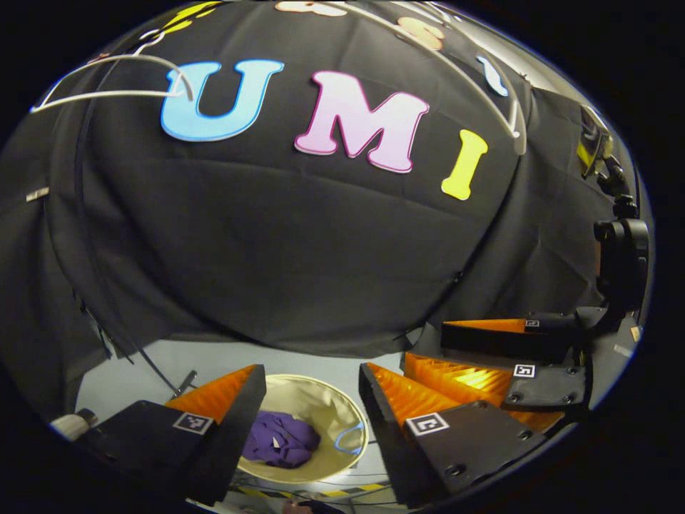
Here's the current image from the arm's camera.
Which is closer to where the photo was taken from, the spot at <425, 419> or the spot at <207, 336>?
The spot at <425, 419>
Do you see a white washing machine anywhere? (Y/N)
N
depth of the spot at <352, 165>
(Unit: cm)
48.8 centimeters
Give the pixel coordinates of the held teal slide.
Held teal slide not found
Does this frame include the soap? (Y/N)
N
Locate the grey floor and estimate the distance from the camera (cm).
<143, 371>, 53.7 centimeters
